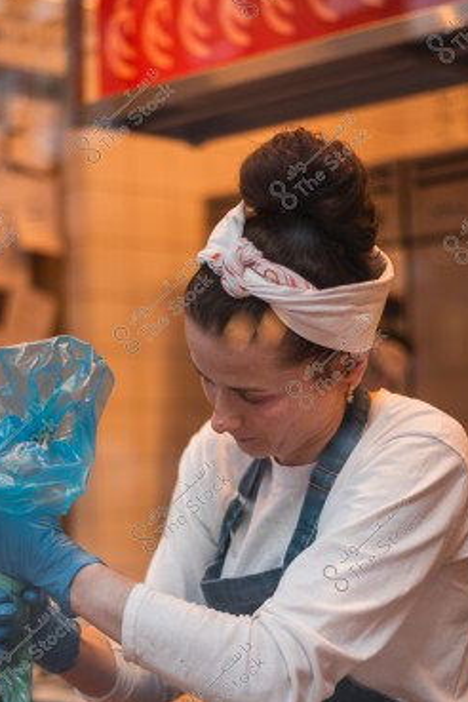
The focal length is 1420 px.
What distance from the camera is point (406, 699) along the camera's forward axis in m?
1.75

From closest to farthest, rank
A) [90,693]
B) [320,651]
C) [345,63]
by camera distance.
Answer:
[320,651] < [90,693] < [345,63]

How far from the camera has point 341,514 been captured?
171 centimetres

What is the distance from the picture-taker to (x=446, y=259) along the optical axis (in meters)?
4.31

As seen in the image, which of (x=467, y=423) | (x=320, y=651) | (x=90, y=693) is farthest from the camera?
(x=467, y=423)

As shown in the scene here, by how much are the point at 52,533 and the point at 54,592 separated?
69 mm

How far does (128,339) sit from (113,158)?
654 mm

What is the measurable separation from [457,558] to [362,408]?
23 centimetres

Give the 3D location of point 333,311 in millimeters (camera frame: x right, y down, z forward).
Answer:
(120, -48, 1726)

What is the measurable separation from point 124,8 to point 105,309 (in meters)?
1.61

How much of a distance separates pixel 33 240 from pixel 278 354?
3405mm

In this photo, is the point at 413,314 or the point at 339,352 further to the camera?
the point at 413,314

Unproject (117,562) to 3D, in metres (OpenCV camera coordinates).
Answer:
(-0.40, 0.72, 4.79)

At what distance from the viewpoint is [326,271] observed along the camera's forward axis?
1744mm

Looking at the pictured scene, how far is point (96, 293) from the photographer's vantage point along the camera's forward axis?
197 inches

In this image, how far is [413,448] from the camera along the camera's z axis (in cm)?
173

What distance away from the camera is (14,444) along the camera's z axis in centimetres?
167

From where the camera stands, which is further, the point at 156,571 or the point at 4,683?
the point at 156,571

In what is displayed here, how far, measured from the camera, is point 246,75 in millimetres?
3171

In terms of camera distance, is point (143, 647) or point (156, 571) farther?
point (156, 571)

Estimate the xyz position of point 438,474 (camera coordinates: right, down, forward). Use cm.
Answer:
(25, 15, 172)

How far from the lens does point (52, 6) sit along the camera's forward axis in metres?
5.08

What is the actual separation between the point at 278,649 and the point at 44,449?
359mm
